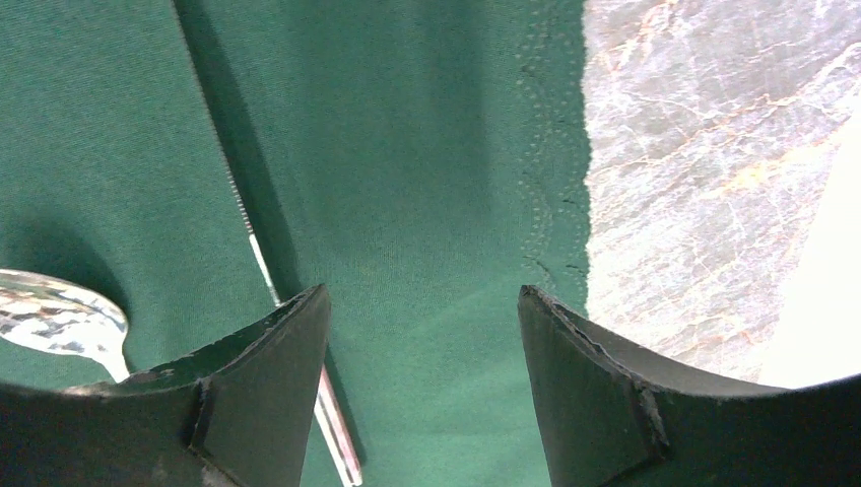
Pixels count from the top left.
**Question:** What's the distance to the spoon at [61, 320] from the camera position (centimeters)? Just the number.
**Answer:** 13.9

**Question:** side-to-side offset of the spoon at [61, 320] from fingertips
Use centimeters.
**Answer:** 11.5 to the left

